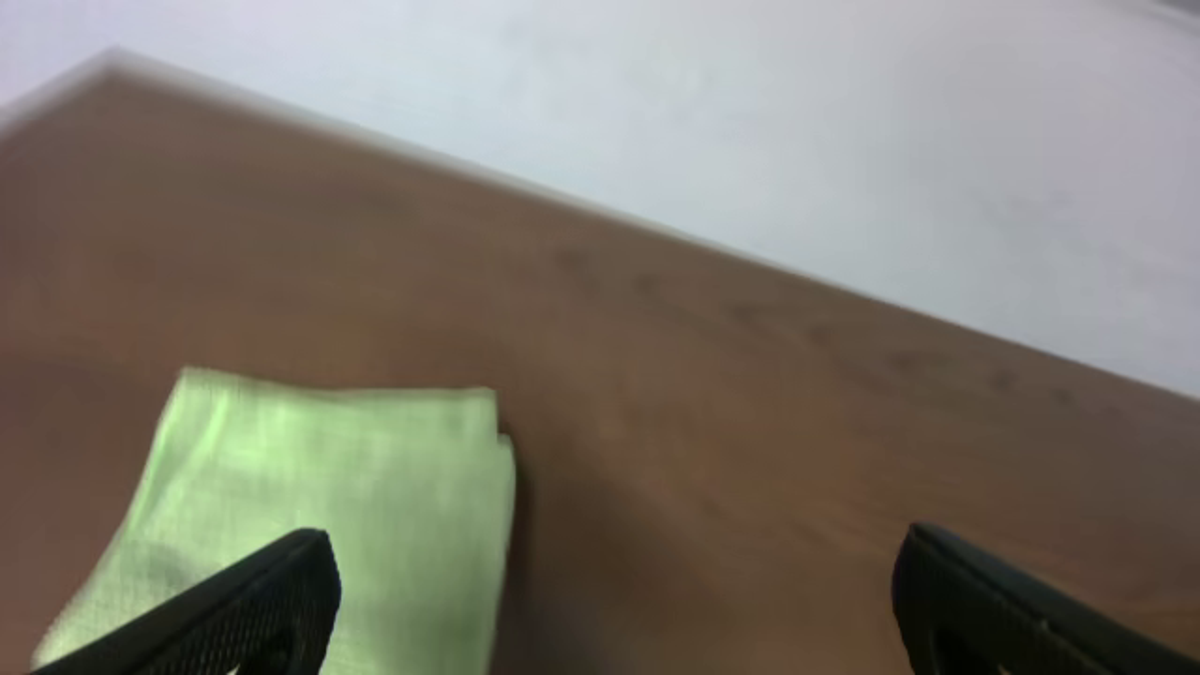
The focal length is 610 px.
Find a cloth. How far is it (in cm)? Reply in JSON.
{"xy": [377, 467], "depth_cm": 31.4}
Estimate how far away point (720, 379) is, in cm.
58.5
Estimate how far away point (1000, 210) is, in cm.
68.6
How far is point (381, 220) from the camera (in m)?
0.605
